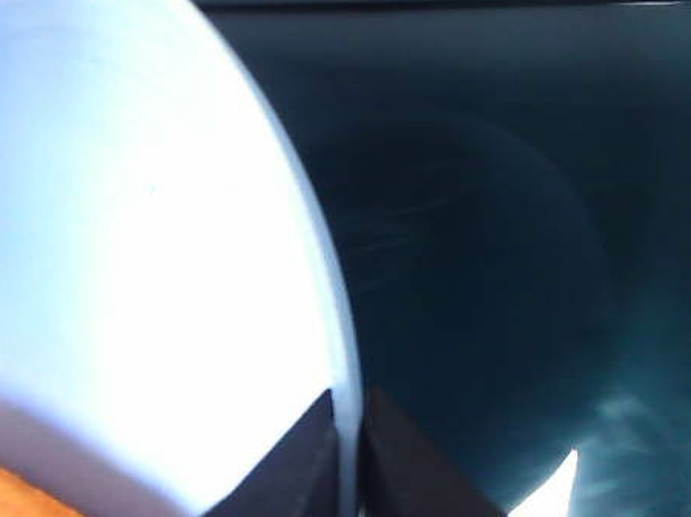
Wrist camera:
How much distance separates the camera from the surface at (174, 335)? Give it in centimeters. 16.3 cm
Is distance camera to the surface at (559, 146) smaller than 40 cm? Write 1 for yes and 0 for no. 1
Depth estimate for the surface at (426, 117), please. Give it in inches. 7.8 in
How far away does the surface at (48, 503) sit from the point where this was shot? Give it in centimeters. 17.4 cm
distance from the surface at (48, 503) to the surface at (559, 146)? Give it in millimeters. 158 mm
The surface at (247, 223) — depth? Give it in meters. 0.145 m
